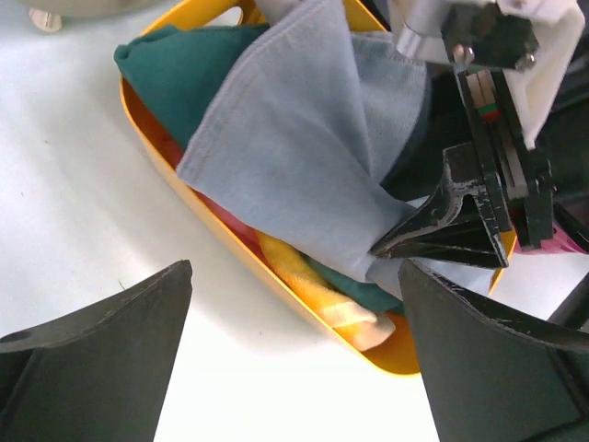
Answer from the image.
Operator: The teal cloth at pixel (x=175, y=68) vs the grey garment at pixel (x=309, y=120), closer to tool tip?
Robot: It's the grey garment that's closer.
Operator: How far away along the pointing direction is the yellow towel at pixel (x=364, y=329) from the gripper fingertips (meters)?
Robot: Close to 0.036 meters.
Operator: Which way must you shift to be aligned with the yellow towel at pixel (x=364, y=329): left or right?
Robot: That's right.
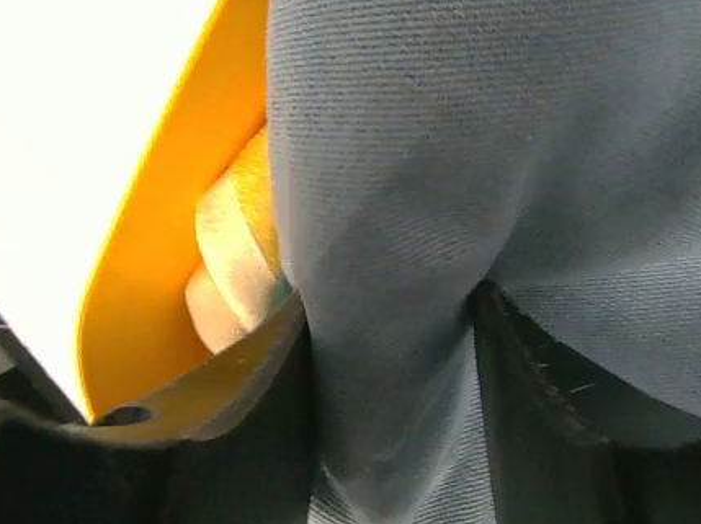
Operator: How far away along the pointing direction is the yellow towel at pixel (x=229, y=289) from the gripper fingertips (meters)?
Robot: Close to 0.024 meters.
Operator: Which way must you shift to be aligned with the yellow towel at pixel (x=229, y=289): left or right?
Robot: That's left.
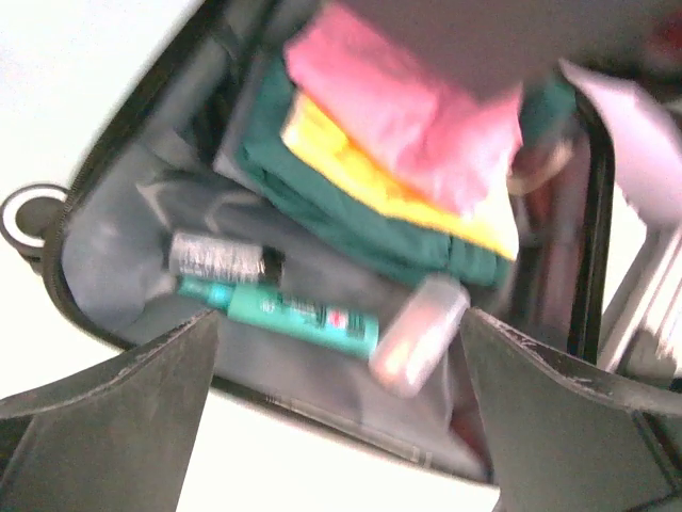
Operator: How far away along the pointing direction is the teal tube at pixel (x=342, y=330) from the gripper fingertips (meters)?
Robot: Close to 0.104 meters.
